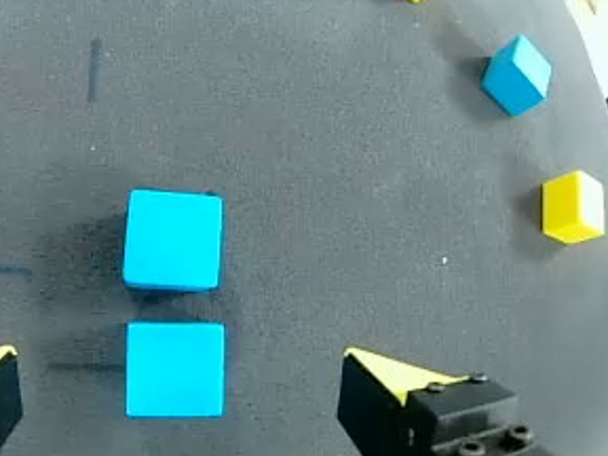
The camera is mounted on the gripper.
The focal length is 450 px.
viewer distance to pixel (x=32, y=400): 13.5 centimeters
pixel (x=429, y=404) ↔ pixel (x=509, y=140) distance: 21.2 centimeters
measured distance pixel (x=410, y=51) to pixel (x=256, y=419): 19.7 centimeters
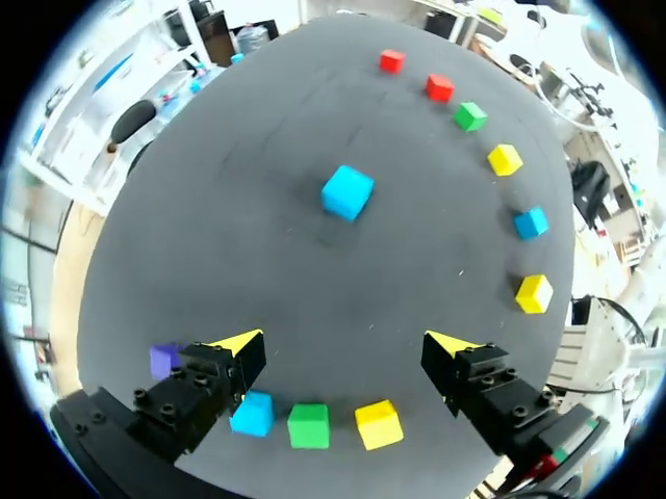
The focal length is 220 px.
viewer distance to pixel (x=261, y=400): 14.6 centimeters
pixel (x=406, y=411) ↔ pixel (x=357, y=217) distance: 18.7 centimeters
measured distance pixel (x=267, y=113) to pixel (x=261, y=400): 31.1 centimeters
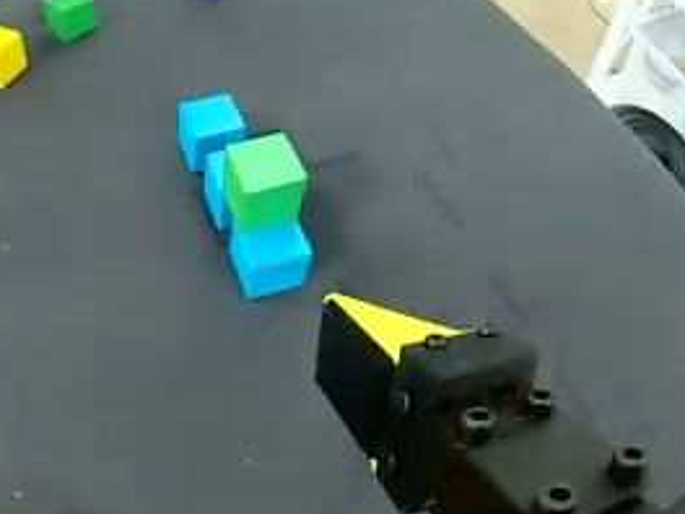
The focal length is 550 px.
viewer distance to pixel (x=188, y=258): 27.0 centimeters
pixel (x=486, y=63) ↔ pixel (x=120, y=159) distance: 29.5 centimeters
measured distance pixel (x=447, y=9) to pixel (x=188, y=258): 34.0 centimeters
